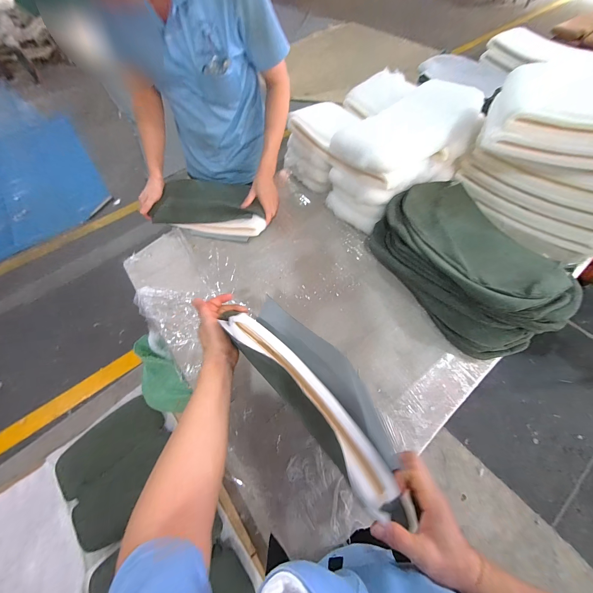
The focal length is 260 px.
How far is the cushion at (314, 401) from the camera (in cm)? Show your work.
Opposite edges: (240, 313), (414, 532)
Physical span ≈ 46.8 cm
Apparent span = √((414 - 240)² + (532 - 313)²) = 280 px
Depth = focal length × physical span / apparent span = 260 × 46.8 / 280 = 43.5 cm
